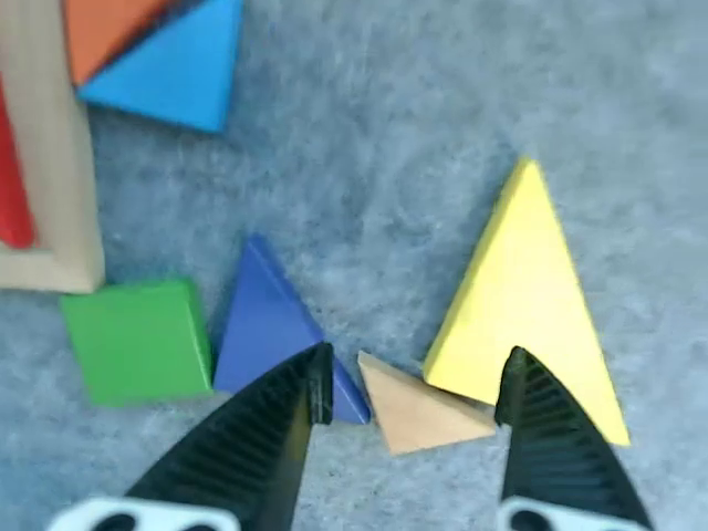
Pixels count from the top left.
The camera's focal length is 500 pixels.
### The surface at (554, 42) is it farther from camera than the surface at (438, 479)? (Y/N)
N

### I need to know: is the surface at (196, 42) over 3 in from the camera? (Y/N)
Y

### Estimate the distance that separates the surface at (347, 276) and the surface at (199, 253). Use inches.
1.7 in

### How far into the scene is the surface at (651, 217), counting from the camera? Use inches.
5.4 in

